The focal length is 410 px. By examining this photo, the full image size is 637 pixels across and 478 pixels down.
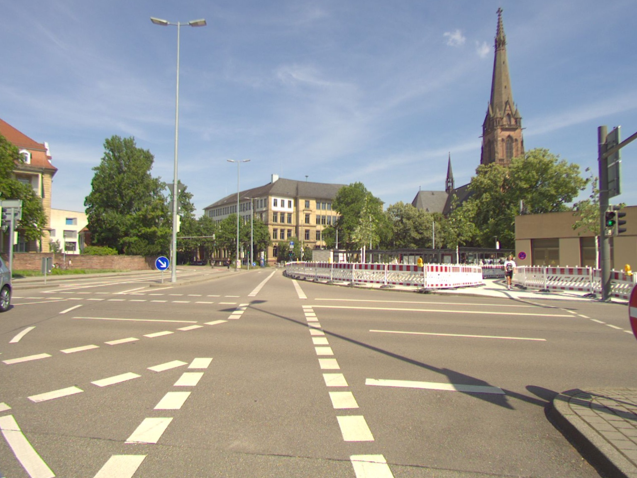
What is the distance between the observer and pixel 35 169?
199ft

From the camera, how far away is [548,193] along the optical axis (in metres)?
70.8

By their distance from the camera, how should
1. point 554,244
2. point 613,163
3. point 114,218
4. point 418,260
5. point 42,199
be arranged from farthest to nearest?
point 114,218 > point 42,199 > point 418,260 > point 554,244 > point 613,163

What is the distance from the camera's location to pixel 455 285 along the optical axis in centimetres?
1961

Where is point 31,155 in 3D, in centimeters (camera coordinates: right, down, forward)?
(-4420, -1250, 6095)

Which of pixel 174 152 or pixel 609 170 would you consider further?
pixel 174 152

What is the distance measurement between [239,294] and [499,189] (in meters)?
78.0

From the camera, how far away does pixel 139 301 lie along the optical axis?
12110 mm

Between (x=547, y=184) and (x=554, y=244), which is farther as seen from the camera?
(x=547, y=184)

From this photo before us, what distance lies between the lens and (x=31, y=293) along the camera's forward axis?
14465 millimetres

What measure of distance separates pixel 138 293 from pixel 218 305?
491 cm

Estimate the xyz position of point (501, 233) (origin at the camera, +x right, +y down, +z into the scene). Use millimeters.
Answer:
(31848, -950, 74561)

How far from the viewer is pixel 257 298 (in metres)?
13.2

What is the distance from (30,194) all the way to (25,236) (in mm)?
13287

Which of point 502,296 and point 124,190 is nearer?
point 502,296

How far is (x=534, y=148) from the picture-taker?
75862 mm

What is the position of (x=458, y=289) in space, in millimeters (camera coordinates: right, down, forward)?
(6273, 2232, 19179)

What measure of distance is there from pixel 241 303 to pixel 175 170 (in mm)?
9838

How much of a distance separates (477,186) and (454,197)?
59422mm

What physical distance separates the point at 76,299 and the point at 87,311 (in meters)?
3.02

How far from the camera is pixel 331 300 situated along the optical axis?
13024 millimetres

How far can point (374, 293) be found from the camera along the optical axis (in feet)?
55.6

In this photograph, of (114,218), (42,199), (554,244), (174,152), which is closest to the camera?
(174,152)
